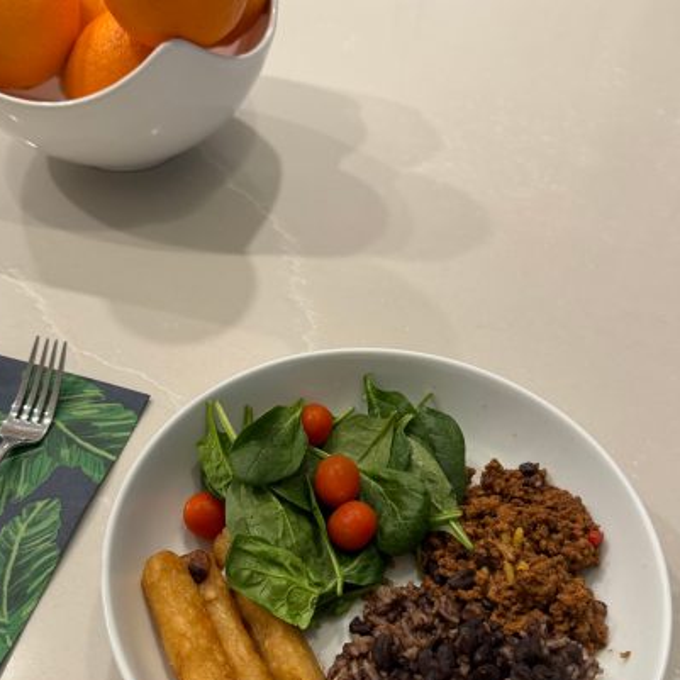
Report the point-to-point distance between the orange seen at (100, 56) and the cherry tomato seen at (353, 524).
=> 12 inches.
Relative to the camera, is the orange seen at (100, 56) nearer than the cherry tomato seen at (353, 524)?
=> No.
Depth to the golden fried roll seen at (246, 663), please.
=> 23 inches.
From this vantage point, how far off is the salad greens?
=> 24 inches.
how far away is the spot at (153, 668) from the camera in this shot
=> 23 inches.
